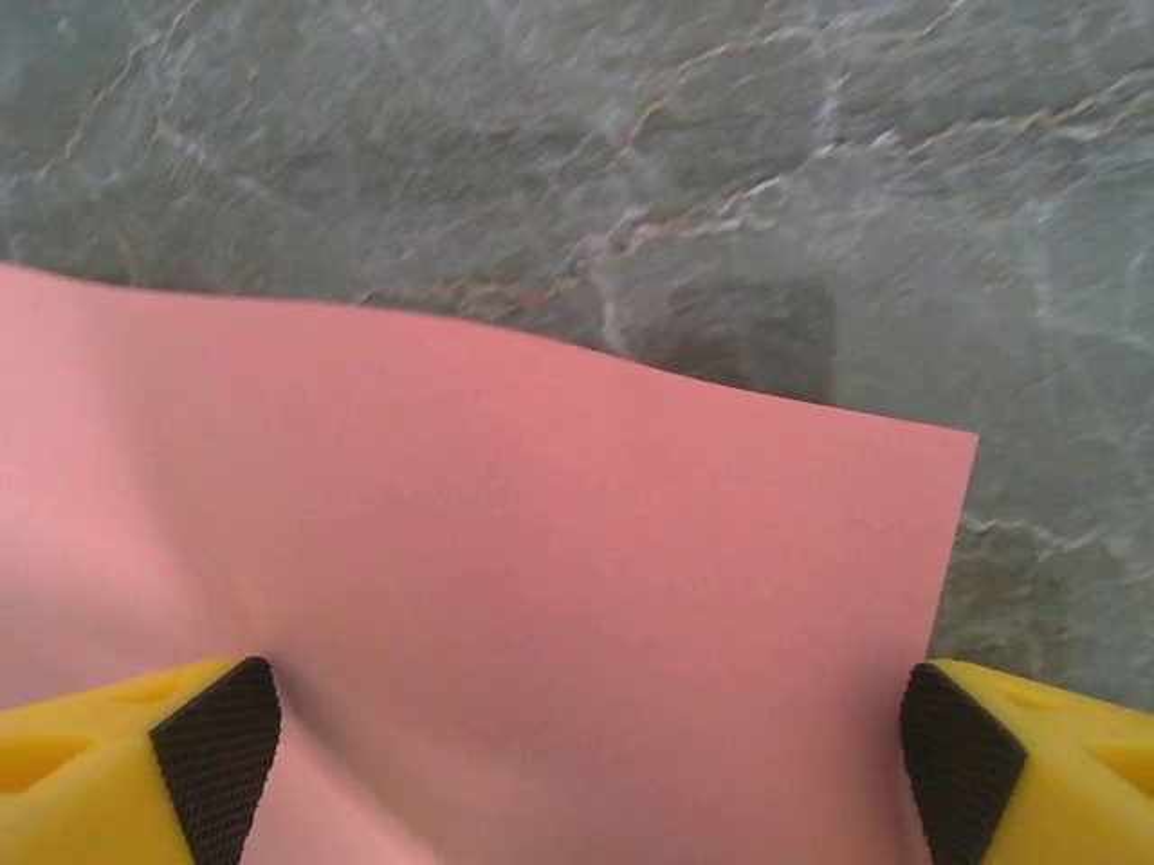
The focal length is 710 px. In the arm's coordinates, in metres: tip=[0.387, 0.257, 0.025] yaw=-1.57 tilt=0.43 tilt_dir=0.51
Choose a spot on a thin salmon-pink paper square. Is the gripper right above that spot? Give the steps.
Thin salmon-pink paper square: pixel (505, 543)
Spot straight below the gripper: (597, 670)
Offset right in the image ≈ -0.014 m
Offset up in the image ≈ 0.017 m
Image right, in the arm's axes = (cos(yaw), sin(yaw)) = (cos(-1.57), sin(-1.57)) = (0.001, -1.000)
Image up, in the arm's axes = (-sin(yaw), cos(yaw)) = (1.000, 0.001)
Move = offset right * image right + offset up * image up = -0.014 * (0.001, -1.000) + 0.017 * (1.000, 0.001) = (0.017, 0.014) m
Goal = tip + move = (0.387, 0.257) + (0.017, 0.014) = (0.404, 0.271) m
Distance to move = sqrt(0.017^2 + 0.014^2) = 0.022 m
Lined up (within 0.02 m)? 0.022 >= 0.02, so no
